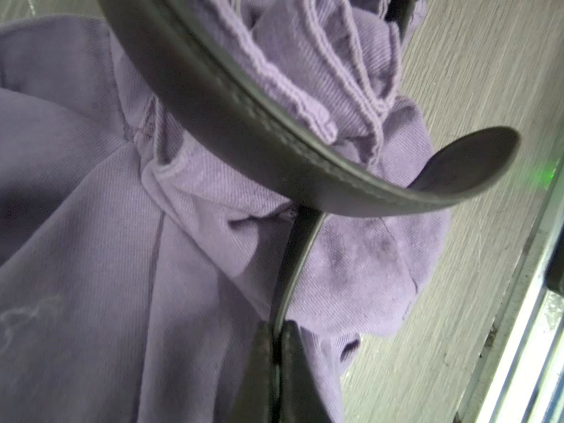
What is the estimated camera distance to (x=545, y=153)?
0.206m

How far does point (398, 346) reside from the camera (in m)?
0.193

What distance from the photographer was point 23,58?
0.406 ft

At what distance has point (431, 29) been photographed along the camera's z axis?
0.597 ft

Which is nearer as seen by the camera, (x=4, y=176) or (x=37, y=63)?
(x=4, y=176)

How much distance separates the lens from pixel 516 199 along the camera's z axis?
0.204 meters

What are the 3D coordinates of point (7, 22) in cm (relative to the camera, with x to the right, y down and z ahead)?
(-15.4, -9.9, 12.2)

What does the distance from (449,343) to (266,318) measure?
0.176 meters

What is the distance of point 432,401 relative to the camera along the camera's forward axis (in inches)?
7.95

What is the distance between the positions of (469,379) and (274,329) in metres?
0.218

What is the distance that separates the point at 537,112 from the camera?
7.96 inches

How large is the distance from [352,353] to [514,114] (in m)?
0.221

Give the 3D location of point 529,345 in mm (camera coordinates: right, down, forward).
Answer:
(210, 107, 214)

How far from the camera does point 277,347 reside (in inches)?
3.24

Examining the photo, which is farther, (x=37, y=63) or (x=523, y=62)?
(x=523, y=62)

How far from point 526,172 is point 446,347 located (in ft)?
0.491

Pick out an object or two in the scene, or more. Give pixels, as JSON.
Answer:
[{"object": "belt", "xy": [257, 120]}]
